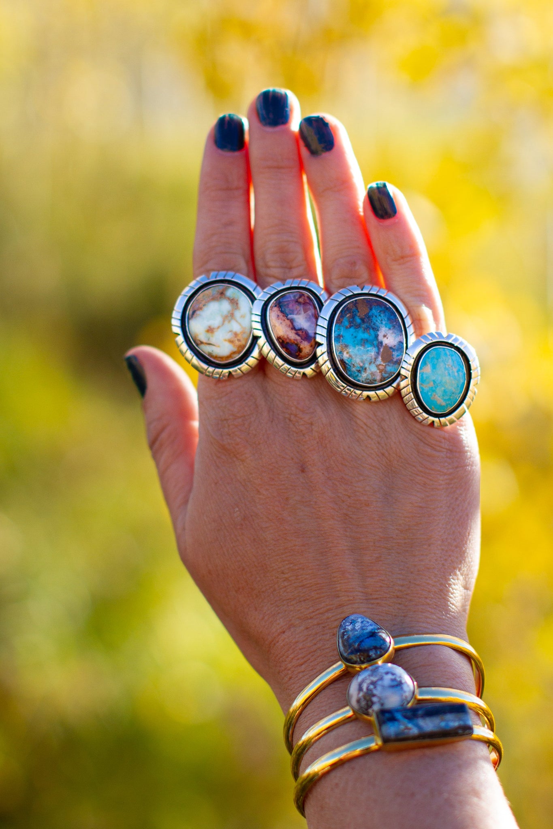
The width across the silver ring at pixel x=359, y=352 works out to 29mm.
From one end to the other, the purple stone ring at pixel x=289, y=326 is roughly 30mm.
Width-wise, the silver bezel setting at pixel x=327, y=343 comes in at 29mm.
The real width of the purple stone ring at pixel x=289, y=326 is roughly 20mm.
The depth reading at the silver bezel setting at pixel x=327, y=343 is 250mm.
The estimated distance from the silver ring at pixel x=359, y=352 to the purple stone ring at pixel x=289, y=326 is 23mm.
